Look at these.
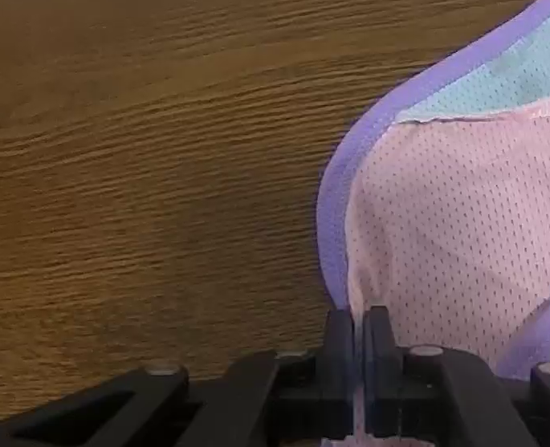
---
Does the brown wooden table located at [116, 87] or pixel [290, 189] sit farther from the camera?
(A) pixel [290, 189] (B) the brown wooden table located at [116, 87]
(B) the brown wooden table located at [116, 87]
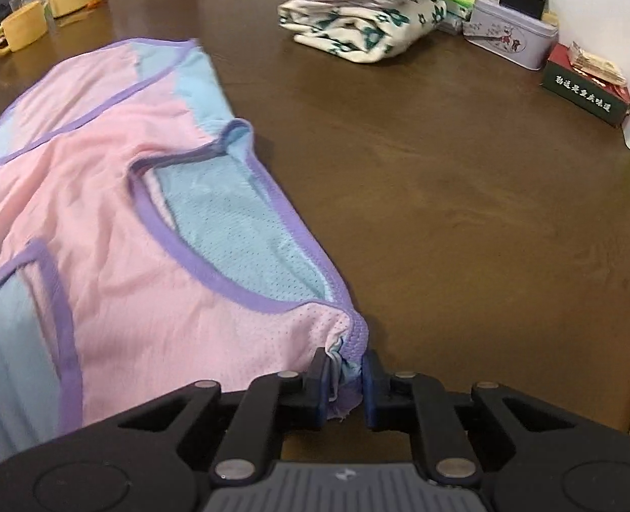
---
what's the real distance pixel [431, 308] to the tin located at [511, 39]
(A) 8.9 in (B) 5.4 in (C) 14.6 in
(C) 14.6 in
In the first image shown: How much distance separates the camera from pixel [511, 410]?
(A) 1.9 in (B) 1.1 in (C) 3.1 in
(C) 3.1 in
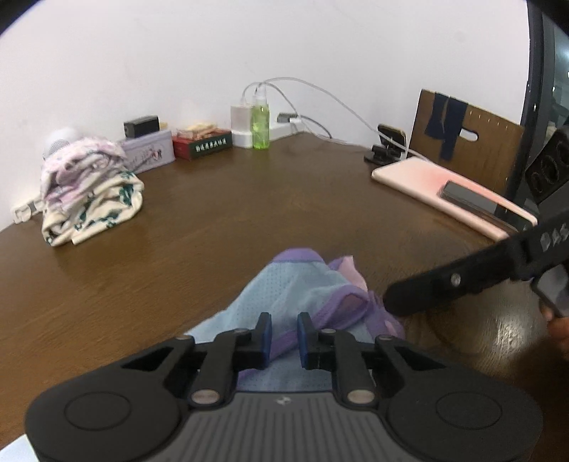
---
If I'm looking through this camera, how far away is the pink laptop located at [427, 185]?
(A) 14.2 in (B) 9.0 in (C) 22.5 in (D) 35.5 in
(A) 14.2 in
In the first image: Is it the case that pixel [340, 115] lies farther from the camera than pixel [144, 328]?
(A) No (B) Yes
(B) Yes
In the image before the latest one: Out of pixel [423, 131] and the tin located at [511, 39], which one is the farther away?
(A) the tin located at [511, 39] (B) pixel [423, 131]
(A) the tin located at [511, 39]
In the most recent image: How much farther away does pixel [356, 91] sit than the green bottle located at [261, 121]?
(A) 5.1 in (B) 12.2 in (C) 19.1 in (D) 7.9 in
(B) 12.2 in
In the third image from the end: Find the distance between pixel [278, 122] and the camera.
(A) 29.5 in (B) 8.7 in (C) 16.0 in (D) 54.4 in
(B) 8.7 in
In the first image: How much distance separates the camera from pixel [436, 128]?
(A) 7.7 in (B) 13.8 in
(A) 7.7 in
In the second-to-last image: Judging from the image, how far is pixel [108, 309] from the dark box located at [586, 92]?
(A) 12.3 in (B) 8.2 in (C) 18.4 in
(C) 18.4 in
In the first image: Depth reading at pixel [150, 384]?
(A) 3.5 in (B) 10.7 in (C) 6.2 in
(A) 3.5 in
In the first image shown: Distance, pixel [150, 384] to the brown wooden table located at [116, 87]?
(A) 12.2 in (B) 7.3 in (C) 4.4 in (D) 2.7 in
(B) 7.3 in
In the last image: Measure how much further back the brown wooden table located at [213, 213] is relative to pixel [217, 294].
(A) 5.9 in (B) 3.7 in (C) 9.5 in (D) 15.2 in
(B) 3.7 in
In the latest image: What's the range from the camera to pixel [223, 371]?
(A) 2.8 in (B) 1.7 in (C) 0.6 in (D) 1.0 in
(A) 2.8 in
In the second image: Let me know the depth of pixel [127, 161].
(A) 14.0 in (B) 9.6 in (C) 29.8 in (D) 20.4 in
(B) 9.6 in
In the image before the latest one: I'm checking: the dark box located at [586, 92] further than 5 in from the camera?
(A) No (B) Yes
(B) Yes
